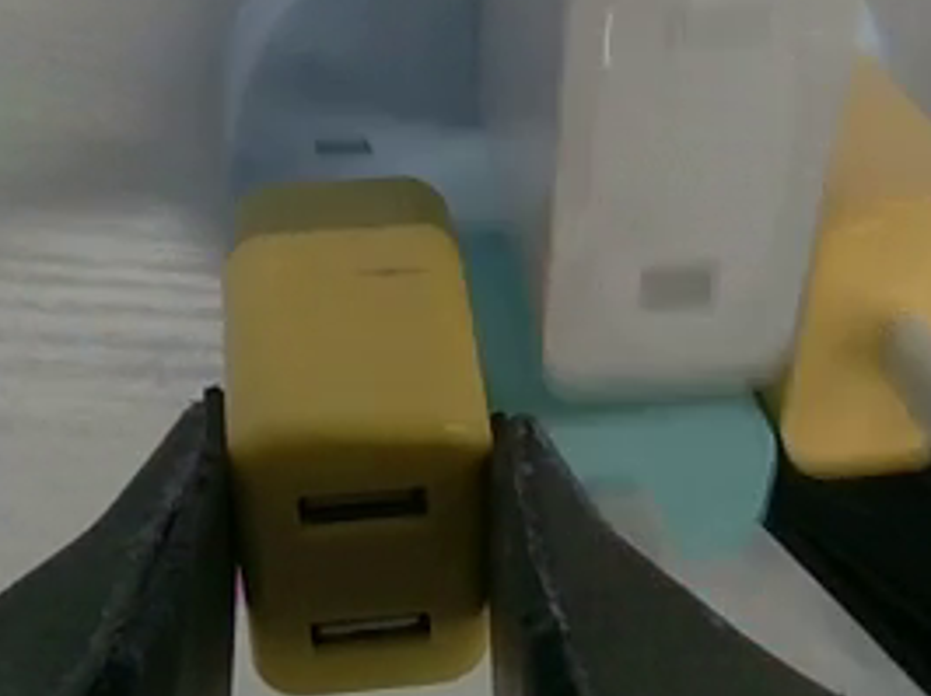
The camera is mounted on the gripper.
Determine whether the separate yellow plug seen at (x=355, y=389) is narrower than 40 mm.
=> yes
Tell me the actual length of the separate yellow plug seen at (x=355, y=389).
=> It comes to about 54 mm.
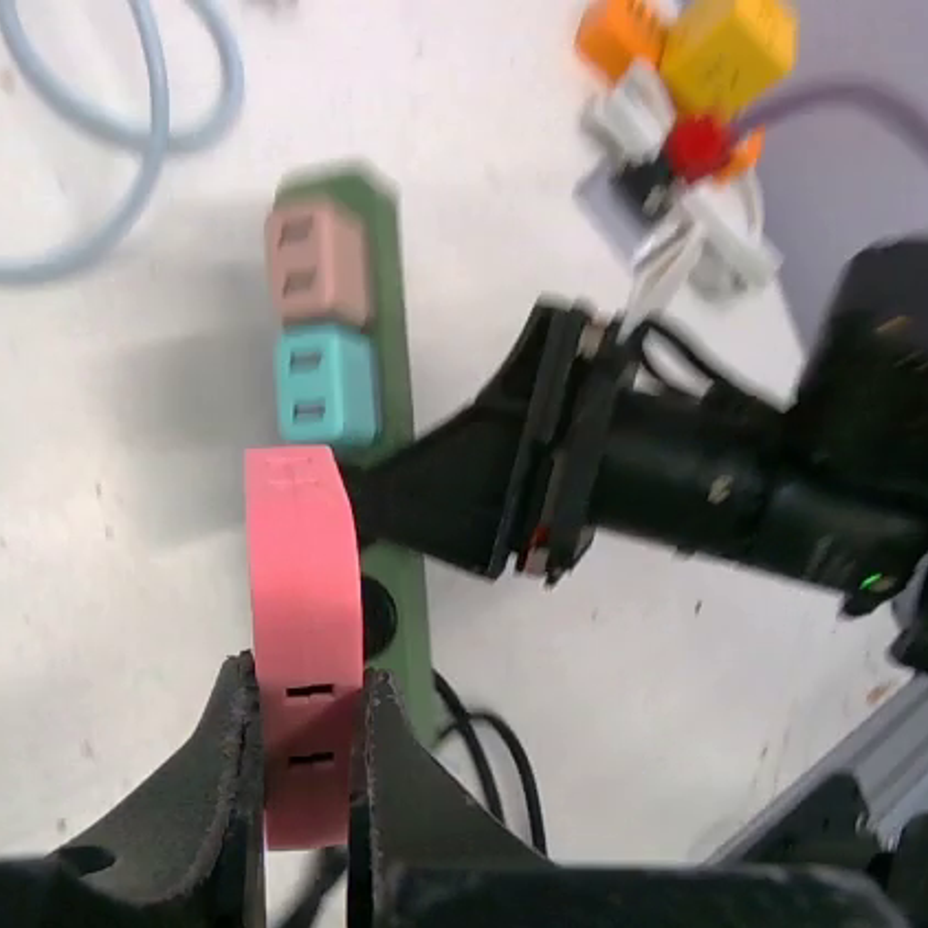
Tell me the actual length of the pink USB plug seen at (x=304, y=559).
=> It comes to about 68 mm.
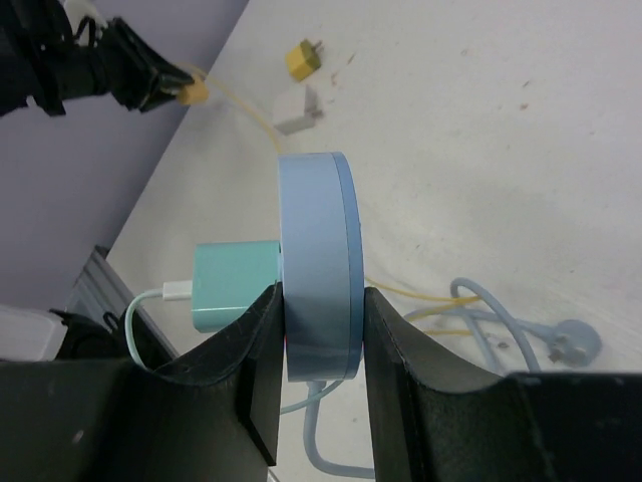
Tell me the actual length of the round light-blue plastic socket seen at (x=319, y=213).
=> It comes to about 82 mm.
